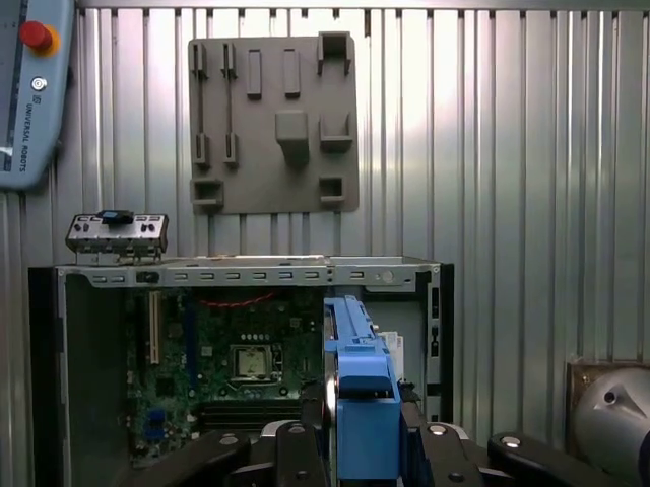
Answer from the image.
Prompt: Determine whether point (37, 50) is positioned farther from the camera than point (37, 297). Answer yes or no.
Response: yes

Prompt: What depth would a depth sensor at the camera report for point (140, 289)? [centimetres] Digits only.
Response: 48.8

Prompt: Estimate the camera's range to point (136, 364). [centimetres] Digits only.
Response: 49.2

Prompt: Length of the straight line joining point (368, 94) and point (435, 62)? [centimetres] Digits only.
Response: 9.6

